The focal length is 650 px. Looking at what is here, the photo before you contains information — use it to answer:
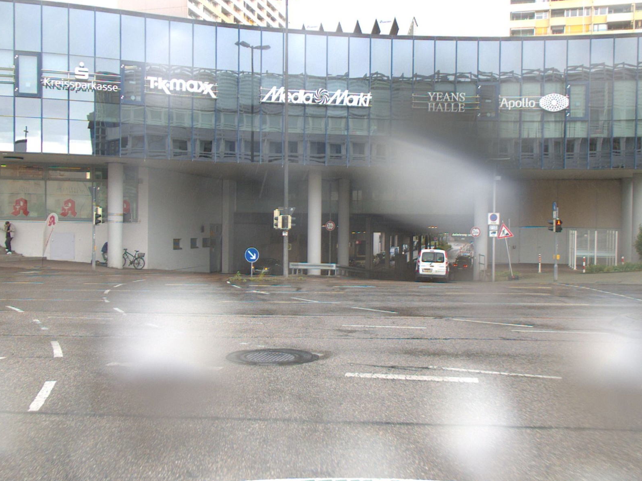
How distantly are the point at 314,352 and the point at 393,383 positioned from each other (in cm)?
209

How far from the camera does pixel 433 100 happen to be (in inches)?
1424

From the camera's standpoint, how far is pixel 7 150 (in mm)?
30734

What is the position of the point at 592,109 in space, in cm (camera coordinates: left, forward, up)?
(-1703, 4111, 781)

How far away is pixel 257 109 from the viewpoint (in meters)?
40.6

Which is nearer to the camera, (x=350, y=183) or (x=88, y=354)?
(x=88, y=354)

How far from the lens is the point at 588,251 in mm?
38801

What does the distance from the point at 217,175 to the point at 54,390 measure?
38448 millimetres

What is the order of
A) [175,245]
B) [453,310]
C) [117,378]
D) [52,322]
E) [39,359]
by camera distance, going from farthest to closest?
[175,245]
[453,310]
[52,322]
[39,359]
[117,378]

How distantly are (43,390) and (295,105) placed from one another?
30.1 meters

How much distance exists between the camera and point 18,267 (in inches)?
1250

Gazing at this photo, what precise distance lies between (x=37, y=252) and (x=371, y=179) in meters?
22.4

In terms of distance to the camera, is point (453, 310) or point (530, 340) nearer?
point (530, 340)

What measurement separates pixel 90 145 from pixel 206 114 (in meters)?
6.03

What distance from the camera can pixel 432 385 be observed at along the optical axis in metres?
6.85

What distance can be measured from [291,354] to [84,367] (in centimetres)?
260

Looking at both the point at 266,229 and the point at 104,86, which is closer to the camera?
the point at 104,86

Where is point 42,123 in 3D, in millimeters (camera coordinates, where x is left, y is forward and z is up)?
(13321, 31154, 5313)

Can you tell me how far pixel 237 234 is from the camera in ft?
169

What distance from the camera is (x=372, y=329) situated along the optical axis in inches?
434

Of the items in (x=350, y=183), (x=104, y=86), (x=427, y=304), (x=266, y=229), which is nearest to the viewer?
(x=427, y=304)

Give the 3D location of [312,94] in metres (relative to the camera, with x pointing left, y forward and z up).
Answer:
(0.48, 35.05, 7.46)

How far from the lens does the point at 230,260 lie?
1908 inches
